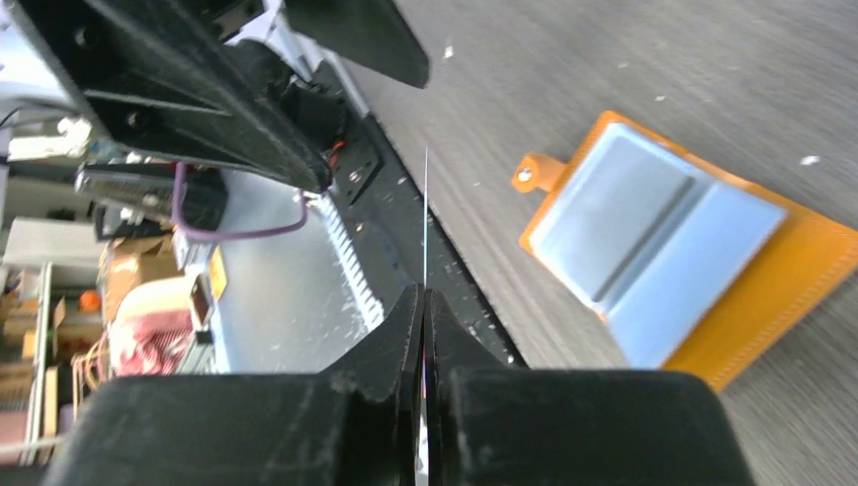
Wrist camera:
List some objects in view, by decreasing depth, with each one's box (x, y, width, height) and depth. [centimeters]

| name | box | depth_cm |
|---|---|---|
| orange ball | [80, 291, 21, 21] | 373.4 |
| cardboard box | [53, 298, 51, 63] | 356.4 |
| cardboard box | [10, 298, 29, 17] | 350.4 |
| cardboard box | [21, 330, 15, 29] | 340.4 |
| cardboard box | [99, 235, 83, 87] | 291.7 |
| red cloth | [110, 310, 82, 66] | 152.2 |

